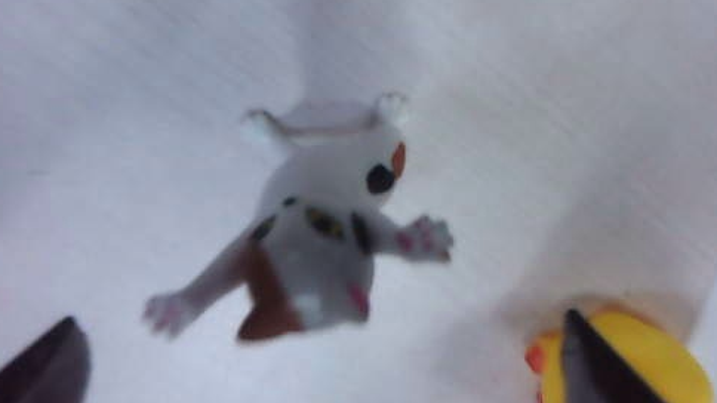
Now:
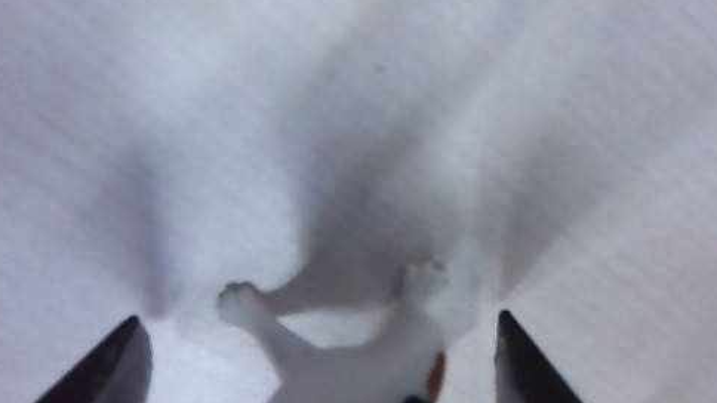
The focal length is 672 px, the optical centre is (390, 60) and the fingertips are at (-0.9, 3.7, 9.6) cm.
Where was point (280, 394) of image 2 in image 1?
[283, 168]
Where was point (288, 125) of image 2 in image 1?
out of view
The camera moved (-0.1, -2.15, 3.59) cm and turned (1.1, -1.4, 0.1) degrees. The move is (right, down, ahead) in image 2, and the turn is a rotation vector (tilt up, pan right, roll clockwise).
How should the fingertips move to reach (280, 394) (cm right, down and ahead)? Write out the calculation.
Match in image 1: (283, 168)
Lens distortion: small
Without the rotation = (283, 168) rotated by (-1.1, 1.4, -0.1) degrees = (300, 181)
Shift in y = 181 - 394 = -213 px
Pixels from centre = 181 - 60 = 121 px
Depth = (focal length * move down - pixels from centre * move ahead) / shift = (672 * (-2.15) - 121 * 3.59) / (-213) = (-1444.8 - 434.39) / (-213) = -1879.19 / (-213) = 8.8 cm
Right of the camera = (x - centre x) * depth / focal length = (280 - 390) * 8.8 / 672 = -1.4 cm
Down from the camera = (y - centre y) * depth / focal length = (394 - 60) * 8.8 / 672 = 4.4 cm
From the fingertips = (right, down, depth) - fingertips = (-1.4, 4.4, 8.8) - (-0.9, 3.7, 9.6) = (-0.5, 0.7, -0.8) cm
Is that point where the fingertips would close? yes
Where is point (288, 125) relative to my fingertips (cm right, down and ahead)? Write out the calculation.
Match in image 1: out of view, so can't triangulate
Depth ~ 9.6 cm
Right of the camera = (x - centre x) * depth / focal length = (288 - 390) * 9.6 / 672 = -1.5 cm
Down from the camera = (y - centre y) * depth / focal length = (125 - 60) * 9.6 / 672 = 0.9 cm
From the fingertips = (right, down, depth) - fingertips = (-1.5, 0.9, 9.6) - (-0.9, 3.7, 9.6) = (-0.6, -2.8, 0.0) cm
Is that point where the fingertips would close? no
